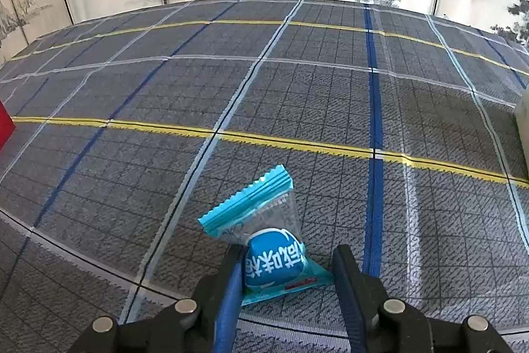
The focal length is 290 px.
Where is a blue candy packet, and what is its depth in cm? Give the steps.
Location: (259, 216)
Edges: (240, 191), (293, 291)
Size in the image = √((293 − 240)² + (291 − 191)²) = 113 px
True size ≈ 4.6 cm
Depth = focal length × true size ÷ size in the image = 290 × 4.6 ÷ 113 = 11.8 cm
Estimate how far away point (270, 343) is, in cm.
10.2
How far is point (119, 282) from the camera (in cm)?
11.7
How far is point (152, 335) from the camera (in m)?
0.06
